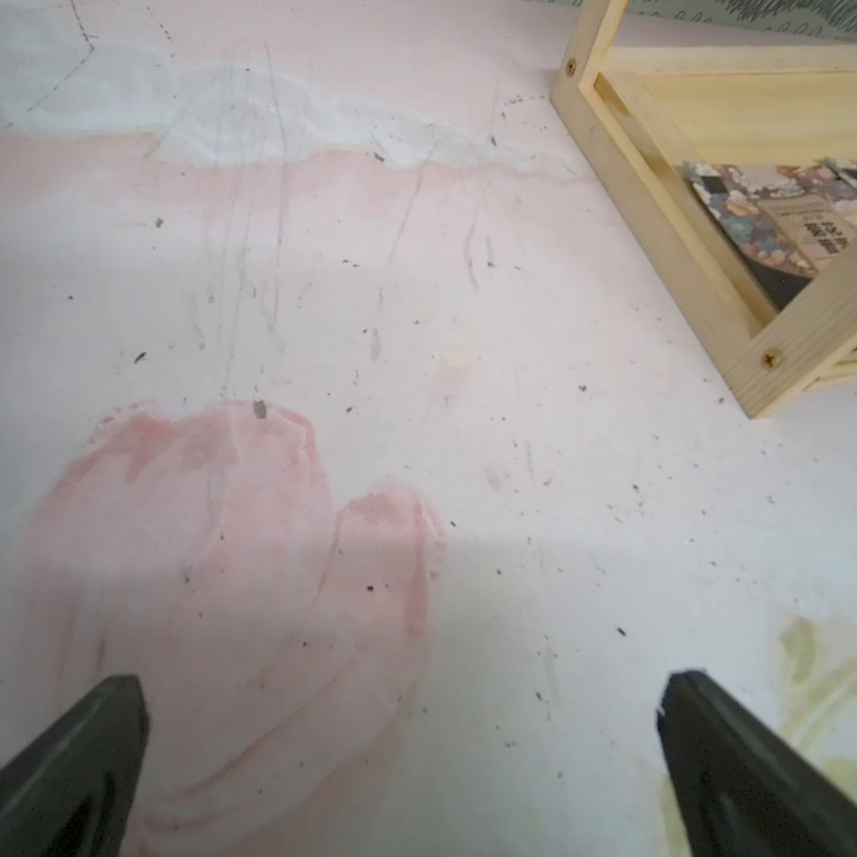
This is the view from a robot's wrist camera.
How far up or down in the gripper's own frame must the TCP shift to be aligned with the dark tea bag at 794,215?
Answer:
up by 53 millimetres
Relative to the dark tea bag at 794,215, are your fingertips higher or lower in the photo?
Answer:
lower
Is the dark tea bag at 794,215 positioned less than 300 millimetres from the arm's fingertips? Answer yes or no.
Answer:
yes
